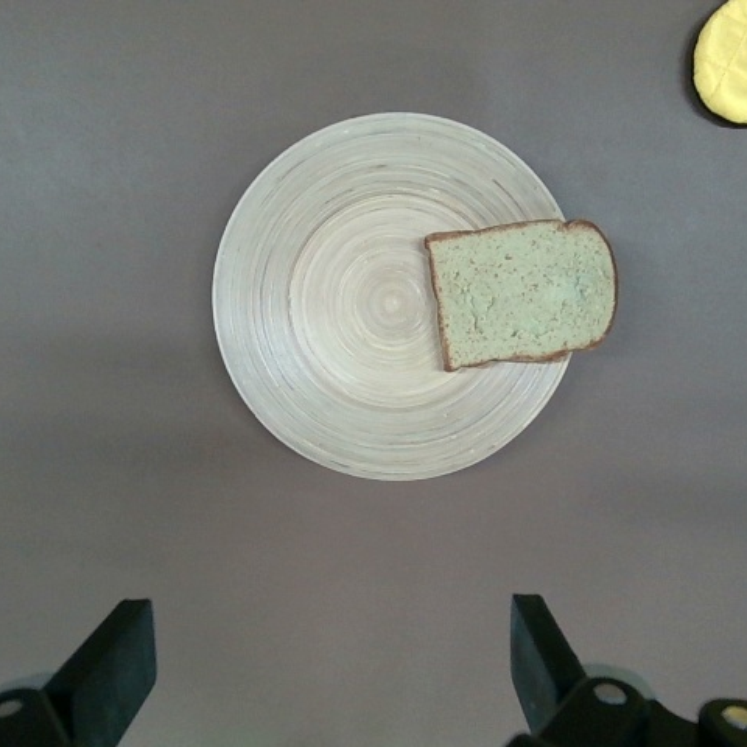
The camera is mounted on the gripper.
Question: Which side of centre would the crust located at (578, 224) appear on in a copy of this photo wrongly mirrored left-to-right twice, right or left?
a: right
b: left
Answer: a

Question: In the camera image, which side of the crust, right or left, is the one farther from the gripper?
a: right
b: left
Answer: a

